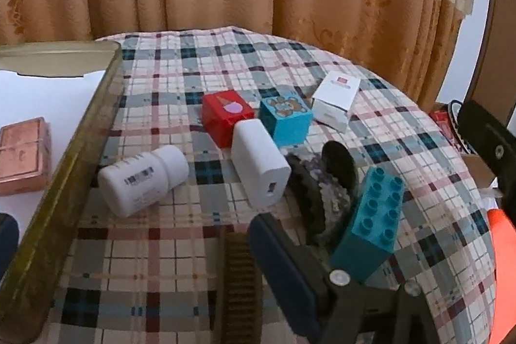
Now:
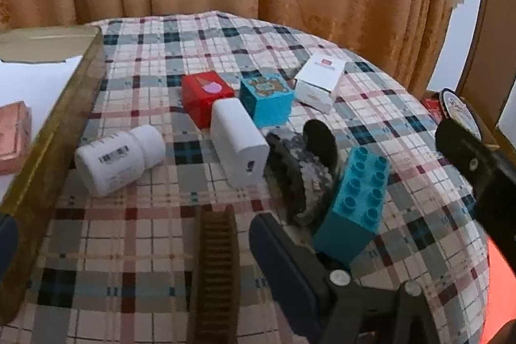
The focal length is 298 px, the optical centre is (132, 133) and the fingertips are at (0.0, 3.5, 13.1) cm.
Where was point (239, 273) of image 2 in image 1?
[262, 293]
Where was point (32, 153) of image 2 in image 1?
[58, 173]
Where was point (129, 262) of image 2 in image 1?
[152, 282]
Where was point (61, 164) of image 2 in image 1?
[83, 183]
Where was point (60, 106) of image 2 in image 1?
[84, 125]
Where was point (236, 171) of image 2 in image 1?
[257, 191]
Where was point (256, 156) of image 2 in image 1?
[277, 177]
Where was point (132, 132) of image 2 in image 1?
[156, 153]
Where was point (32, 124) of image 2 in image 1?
[52, 141]
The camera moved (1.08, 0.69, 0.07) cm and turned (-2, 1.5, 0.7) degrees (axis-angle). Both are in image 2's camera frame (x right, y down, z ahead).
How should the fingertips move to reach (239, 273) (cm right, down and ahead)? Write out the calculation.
In image 1: (262, 293)
Lens distortion: too large to triangulate
Estimated depth ~ 13.3 cm
Right of the camera ~ 5.5 cm
Down from the camera ~ 7.1 cm
Offset = (right, down, depth) - fingertips = (5.5, 7.1, 13.3) - (0.0, 3.5, 13.1) = (5.5, 3.6, 0.2) cm
Between the fingers? no
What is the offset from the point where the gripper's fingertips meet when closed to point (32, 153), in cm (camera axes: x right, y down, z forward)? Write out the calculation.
In image 1: (58, 173)
Lens distortion: too large to triangulate
Estimated depth ~ 16.1 cm
Right of the camera ~ -5.6 cm
Down from the camera ~ 1.1 cm
Offset = (right, down, depth) - fingertips = (-5.6, 1.1, 16.1) - (0.0, 3.5, 13.1) = (-5.6, -2.4, 3.0) cm
Between the fingers? no
